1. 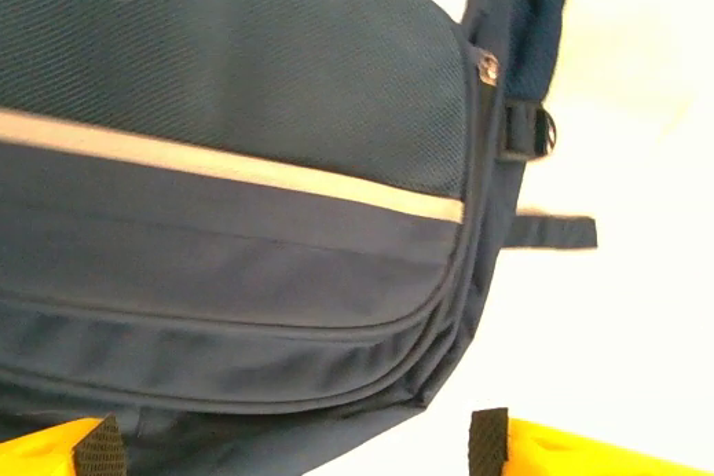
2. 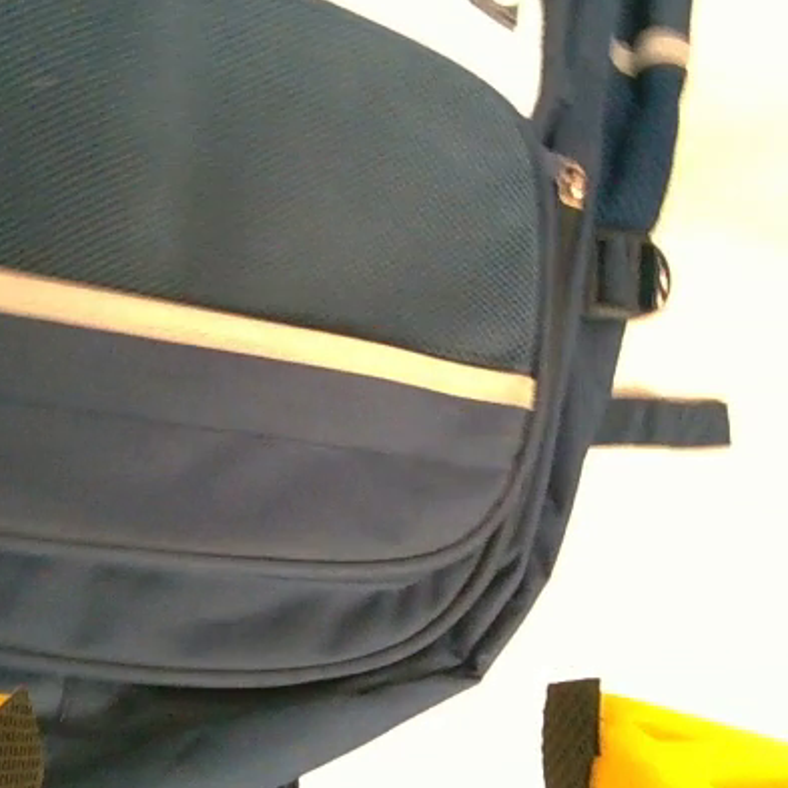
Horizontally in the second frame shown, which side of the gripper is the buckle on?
right
